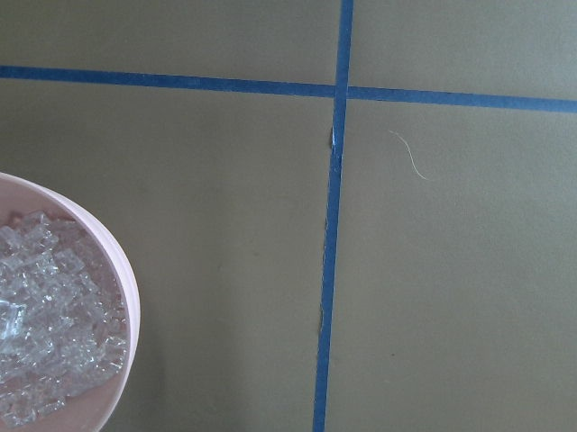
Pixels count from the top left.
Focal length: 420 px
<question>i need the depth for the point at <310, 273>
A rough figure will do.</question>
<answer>Its depth is about 35 centimetres.</answer>
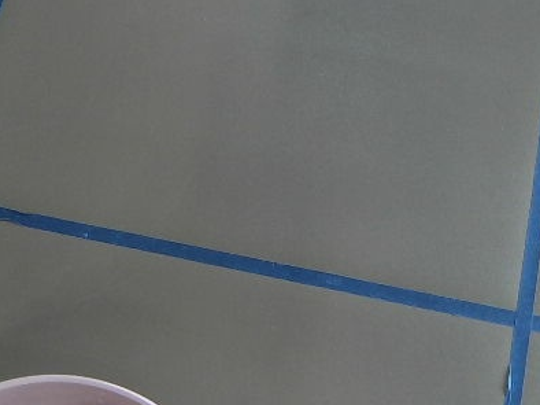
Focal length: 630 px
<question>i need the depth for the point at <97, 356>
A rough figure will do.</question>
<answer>Its depth is about 41 centimetres.</answer>
